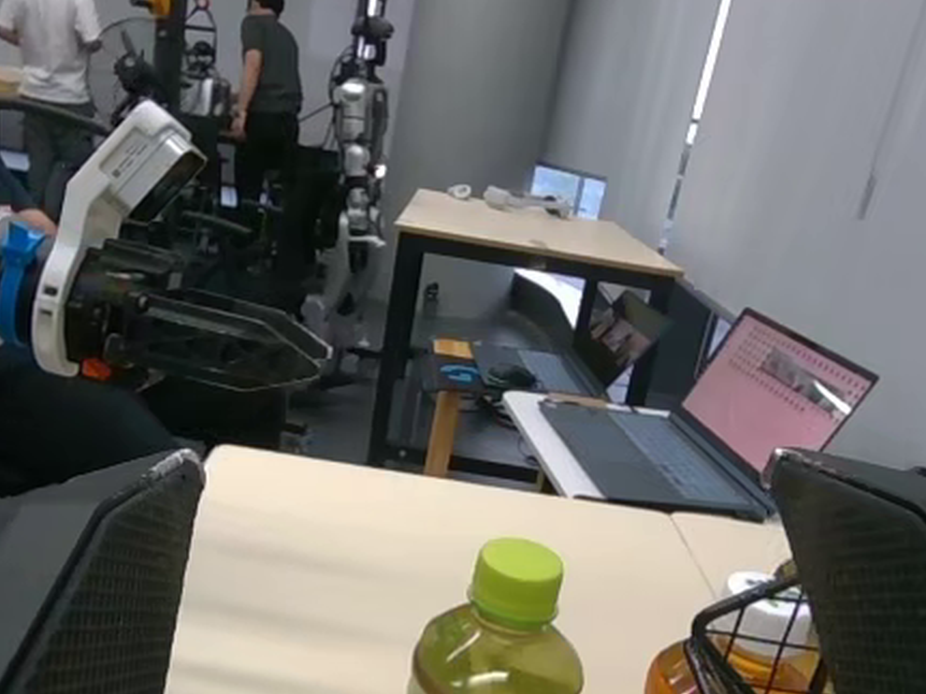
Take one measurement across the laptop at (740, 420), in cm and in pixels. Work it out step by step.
Physical size ≈ 36.6 cm
Endpoints: (598, 486), (858, 366)
Apparent size = sqrt((858 - 598)^2 + (486 - 366)^2) = 286 px
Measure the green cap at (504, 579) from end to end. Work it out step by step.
Physical size ≈ 3.1 cm
Endpoints: (473, 573), (560, 590)
Apparent size = sqrt((560 - 473)^2 + (590 - 573)^2) = 89 px
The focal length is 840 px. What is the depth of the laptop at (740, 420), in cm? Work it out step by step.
Depth = focal length * physical size / apparent size = 840 * 36.6 / 286 = 107.5 cm
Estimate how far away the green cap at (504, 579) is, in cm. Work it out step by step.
Depth = focal length * physical size / apparent size = 840 * 3.1 / 89 = 29.3 cm
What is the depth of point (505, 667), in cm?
29.7
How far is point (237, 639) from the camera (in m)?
0.461
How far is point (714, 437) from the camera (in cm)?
123.0
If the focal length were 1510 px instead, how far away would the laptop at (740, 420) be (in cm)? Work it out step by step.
Depth = focal length * physical size / apparent size = 1510 * 36.6 / 286 = 193.2 cm
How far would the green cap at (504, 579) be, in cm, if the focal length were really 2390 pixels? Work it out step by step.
Depth = focal length * physical size / apparent size = 2390 * 3.1 / 89 = 83.2 cm
